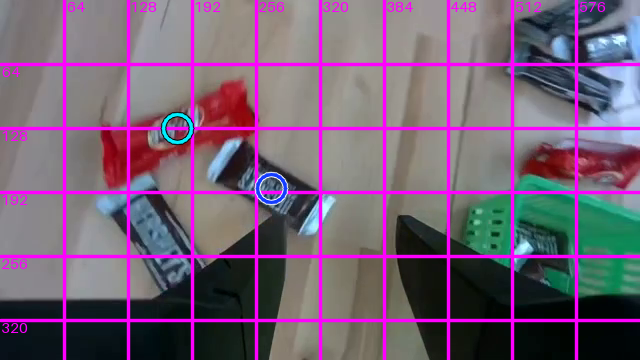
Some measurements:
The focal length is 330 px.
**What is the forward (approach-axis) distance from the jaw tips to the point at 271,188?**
85 mm or so.

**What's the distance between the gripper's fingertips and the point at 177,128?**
128 mm in a straight line.

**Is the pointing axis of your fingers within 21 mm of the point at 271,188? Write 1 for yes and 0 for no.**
0

